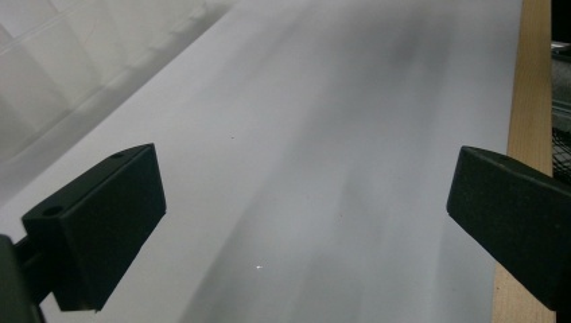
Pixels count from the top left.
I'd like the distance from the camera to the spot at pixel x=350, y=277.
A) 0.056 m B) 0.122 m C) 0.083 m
B)
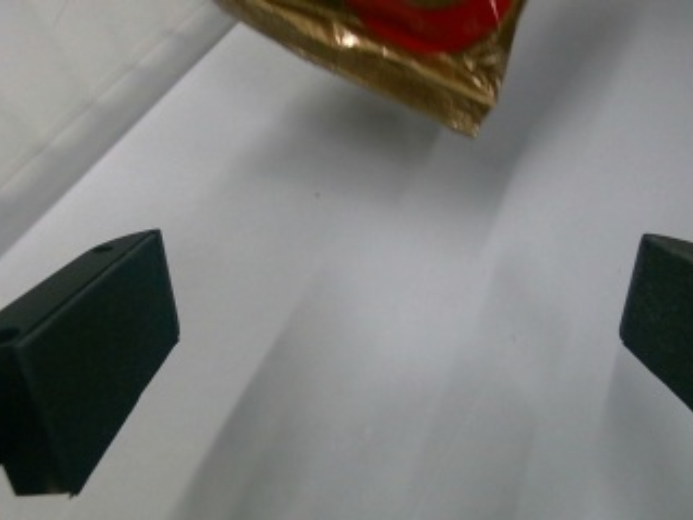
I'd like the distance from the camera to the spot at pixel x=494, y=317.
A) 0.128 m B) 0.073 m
A)
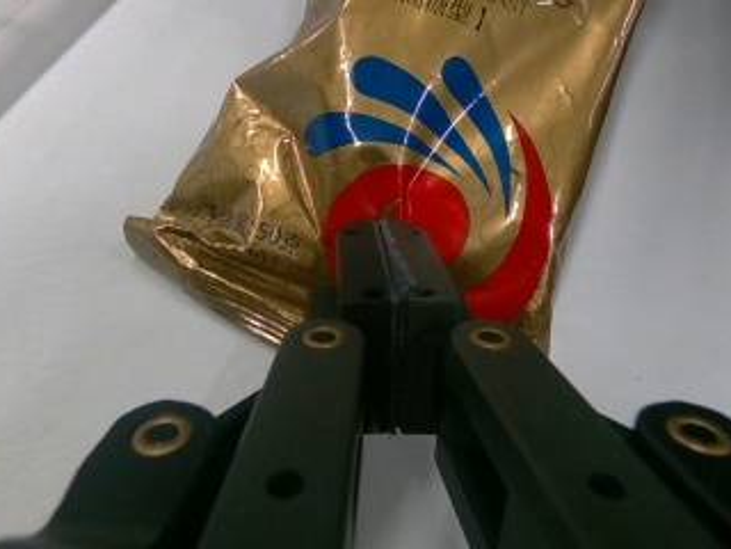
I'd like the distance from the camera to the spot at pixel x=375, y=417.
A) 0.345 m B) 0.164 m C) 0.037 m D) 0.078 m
D)
